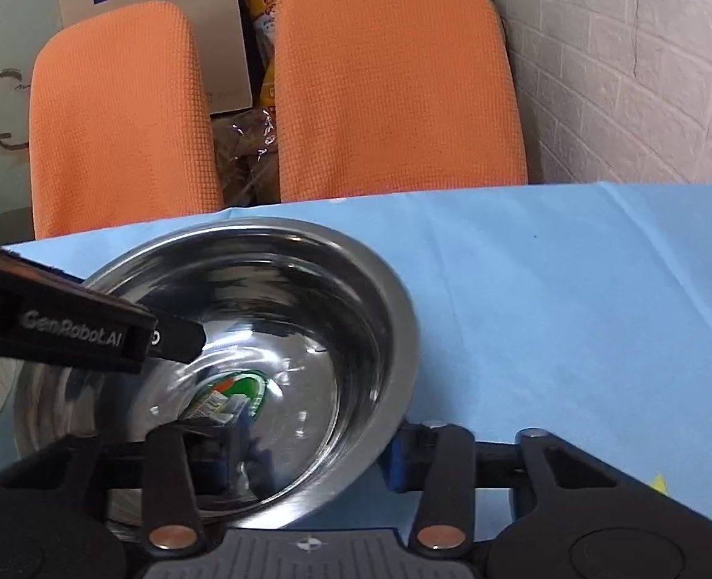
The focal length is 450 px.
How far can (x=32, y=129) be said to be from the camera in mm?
611

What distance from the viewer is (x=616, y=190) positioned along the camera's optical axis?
0.275 metres

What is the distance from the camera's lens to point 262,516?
3.57 inches

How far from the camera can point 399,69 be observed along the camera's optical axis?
24.34 inches

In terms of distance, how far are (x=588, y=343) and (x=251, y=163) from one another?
0.801 metres

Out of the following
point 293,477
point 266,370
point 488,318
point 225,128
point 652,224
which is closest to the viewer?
point 293,477

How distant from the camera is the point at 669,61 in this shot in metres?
0.397

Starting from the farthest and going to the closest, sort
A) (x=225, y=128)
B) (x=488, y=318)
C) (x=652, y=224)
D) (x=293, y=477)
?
1. (x=225, y=128)
2. (x=652, y=224)
3. (x=488, y=318)
4. (x=293, y=477)

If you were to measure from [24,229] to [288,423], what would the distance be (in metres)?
1.656

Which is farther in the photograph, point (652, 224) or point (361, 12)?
point (361, 12)

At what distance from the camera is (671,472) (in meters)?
0.133

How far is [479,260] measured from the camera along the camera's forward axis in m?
0.231

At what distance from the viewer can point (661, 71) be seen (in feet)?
1.373

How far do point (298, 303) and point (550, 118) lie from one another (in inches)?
31.19

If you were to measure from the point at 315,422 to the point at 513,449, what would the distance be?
7.6 cm

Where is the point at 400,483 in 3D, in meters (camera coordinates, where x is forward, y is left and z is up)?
(0.093, -0.010, -0.042)

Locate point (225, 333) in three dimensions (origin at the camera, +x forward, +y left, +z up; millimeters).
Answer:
(181, 53, -18)

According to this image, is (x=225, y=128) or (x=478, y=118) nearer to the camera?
(x=478, y=118)

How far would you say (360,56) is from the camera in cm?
61.0

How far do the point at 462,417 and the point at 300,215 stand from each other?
162 millimetres

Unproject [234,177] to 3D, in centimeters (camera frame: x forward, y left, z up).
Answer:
(85.6, 23.5, 22.0)

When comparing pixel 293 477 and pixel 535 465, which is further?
pixel 293 477

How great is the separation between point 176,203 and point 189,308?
1.705ft
